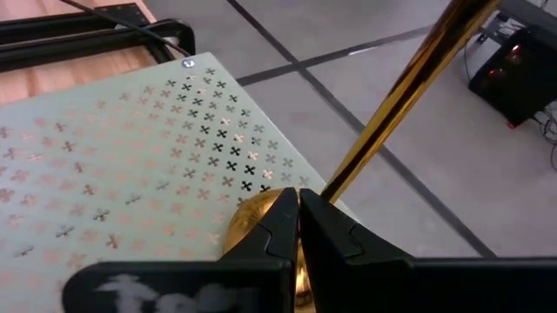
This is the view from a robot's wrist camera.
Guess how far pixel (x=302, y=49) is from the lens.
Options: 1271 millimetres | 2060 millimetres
2060 millimetres
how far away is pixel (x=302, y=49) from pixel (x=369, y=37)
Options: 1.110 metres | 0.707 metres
0.707 metres
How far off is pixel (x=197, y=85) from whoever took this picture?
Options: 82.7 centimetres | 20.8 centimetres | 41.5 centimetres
20.8 centimetres
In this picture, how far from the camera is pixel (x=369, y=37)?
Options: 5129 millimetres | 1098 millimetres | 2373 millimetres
2373 millimetres
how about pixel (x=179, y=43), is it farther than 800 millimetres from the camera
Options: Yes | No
No
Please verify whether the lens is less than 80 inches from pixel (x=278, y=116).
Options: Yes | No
Yes
